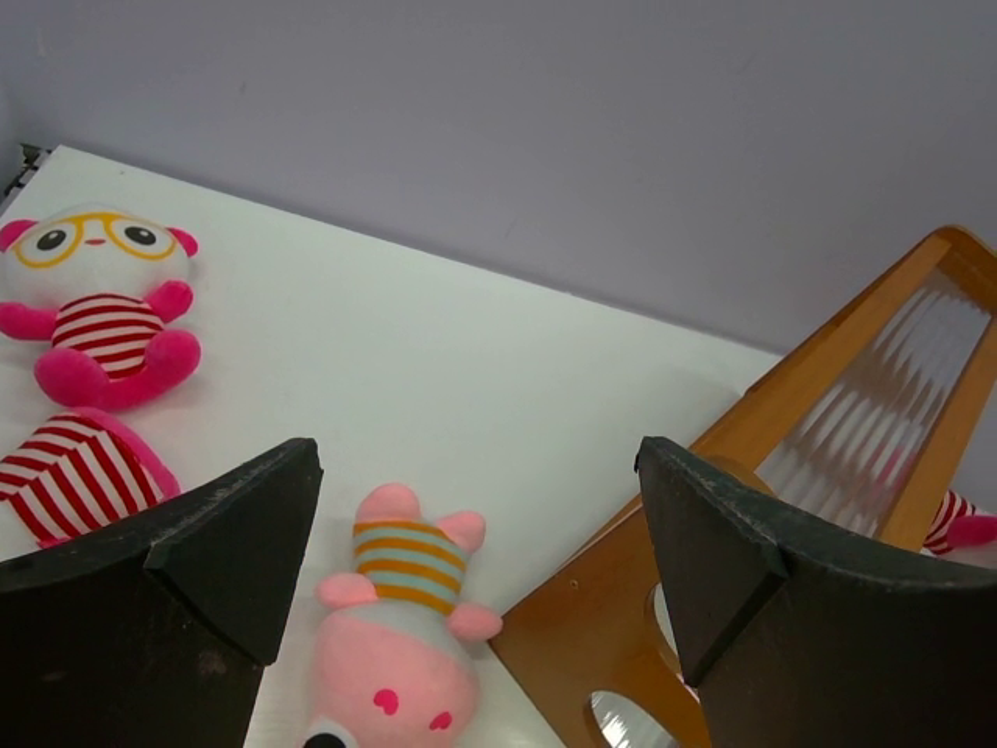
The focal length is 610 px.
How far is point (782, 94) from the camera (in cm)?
58.4
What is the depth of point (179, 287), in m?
0.504
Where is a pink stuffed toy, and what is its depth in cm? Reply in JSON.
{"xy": [396, 681], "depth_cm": 36.9}
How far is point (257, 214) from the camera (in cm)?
66.1
